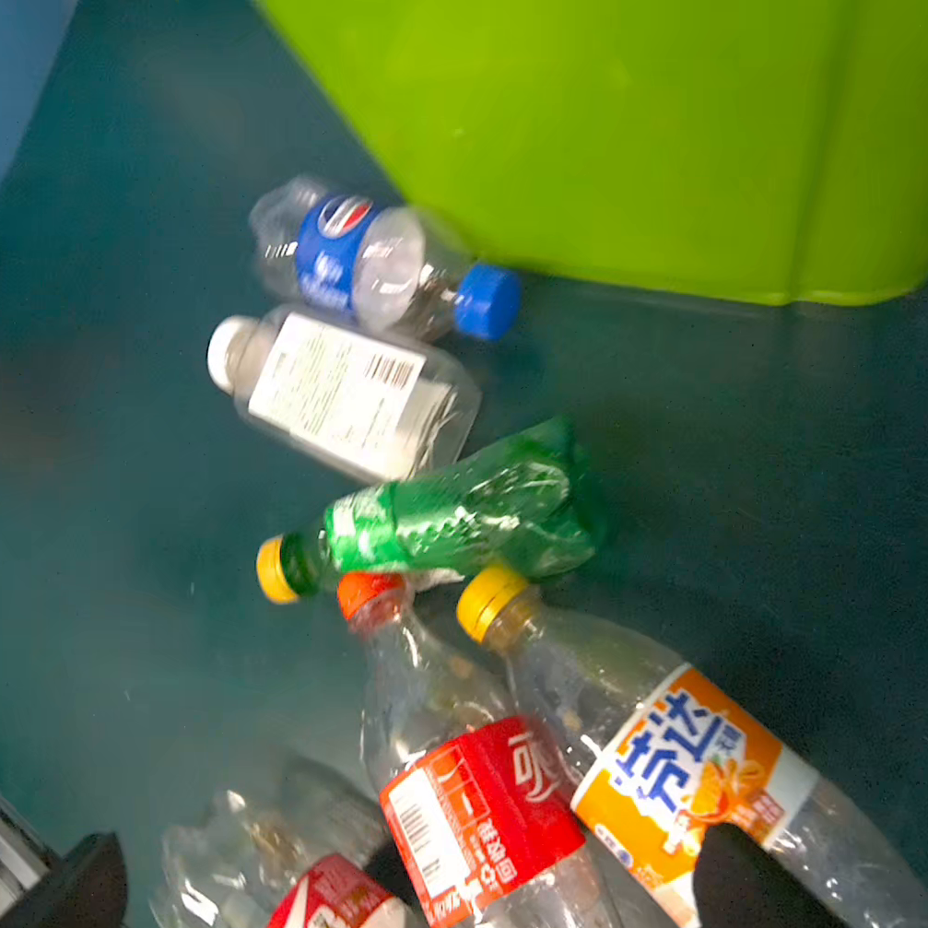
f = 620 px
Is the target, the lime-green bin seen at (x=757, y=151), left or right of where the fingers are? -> Right, that's it.
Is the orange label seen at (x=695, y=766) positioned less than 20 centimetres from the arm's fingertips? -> Yes.
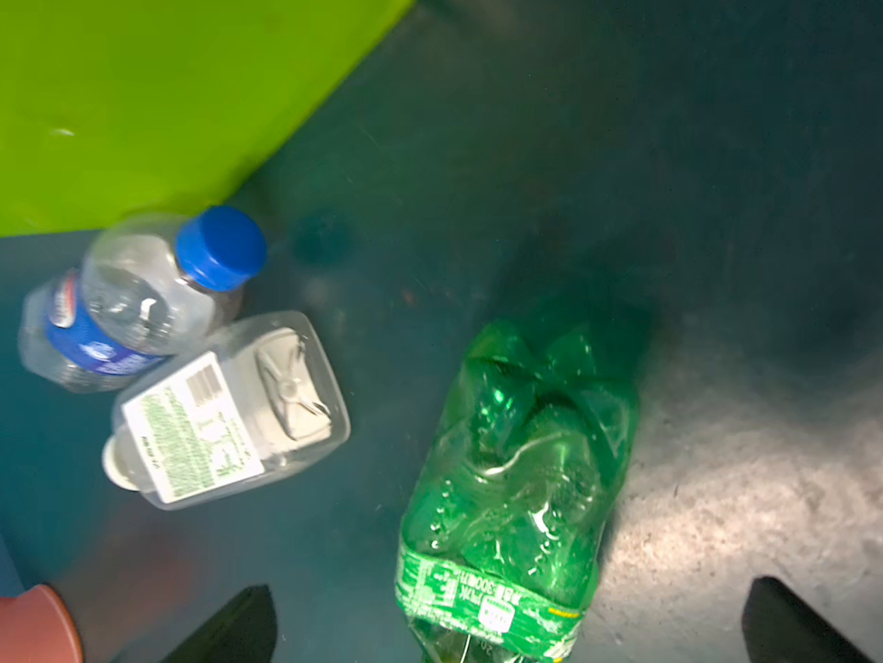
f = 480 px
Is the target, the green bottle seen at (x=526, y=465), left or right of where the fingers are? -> Right, that's it.
